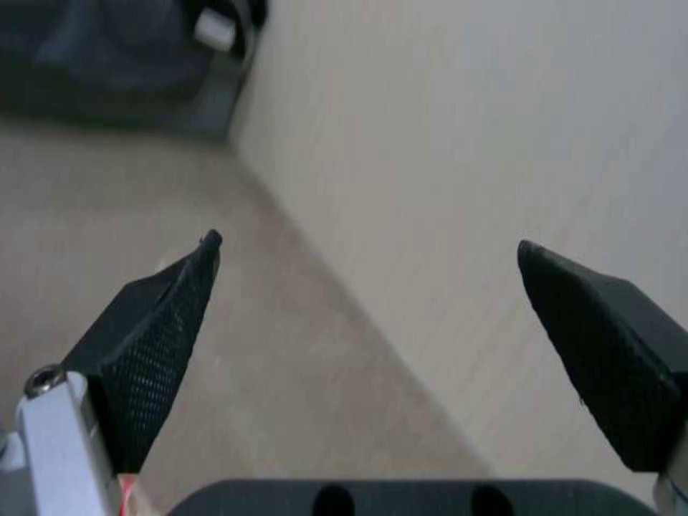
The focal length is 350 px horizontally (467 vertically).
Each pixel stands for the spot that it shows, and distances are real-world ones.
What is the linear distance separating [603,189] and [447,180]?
0.848ft

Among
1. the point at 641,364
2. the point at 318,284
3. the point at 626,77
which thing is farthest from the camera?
the point at 318,284

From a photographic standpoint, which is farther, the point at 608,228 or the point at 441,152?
the point at 441,152

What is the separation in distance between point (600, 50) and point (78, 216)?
88.7 cm

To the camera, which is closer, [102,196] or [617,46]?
[617,46]

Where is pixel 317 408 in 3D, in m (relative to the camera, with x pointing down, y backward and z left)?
(0.186, -0.576, 0.047)

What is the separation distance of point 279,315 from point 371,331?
0.221m

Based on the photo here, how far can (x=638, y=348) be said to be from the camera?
75 mm

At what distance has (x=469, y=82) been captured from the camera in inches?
26.33

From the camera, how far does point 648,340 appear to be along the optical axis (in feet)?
0.246

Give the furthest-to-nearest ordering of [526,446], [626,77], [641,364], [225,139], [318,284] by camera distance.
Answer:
[225,139], [318,284], [526,446], [626,77], [641,364]

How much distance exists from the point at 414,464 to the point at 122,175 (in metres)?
0.720

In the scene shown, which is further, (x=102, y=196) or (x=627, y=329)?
(x=102, y=196)

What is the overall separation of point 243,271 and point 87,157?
0.370 meters

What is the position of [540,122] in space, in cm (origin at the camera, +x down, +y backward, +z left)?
(-17.6, -60.6, -33.6)

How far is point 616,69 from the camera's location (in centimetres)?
54.0

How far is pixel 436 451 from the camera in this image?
0.638m

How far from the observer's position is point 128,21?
71.6cm

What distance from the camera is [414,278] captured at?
77.2 cm

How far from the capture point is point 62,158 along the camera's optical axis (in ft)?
2.235

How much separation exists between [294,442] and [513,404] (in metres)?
0.428

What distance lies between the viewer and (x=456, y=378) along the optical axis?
734 millimetres

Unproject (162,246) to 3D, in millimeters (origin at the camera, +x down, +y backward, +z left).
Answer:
(-16, -652, 342)
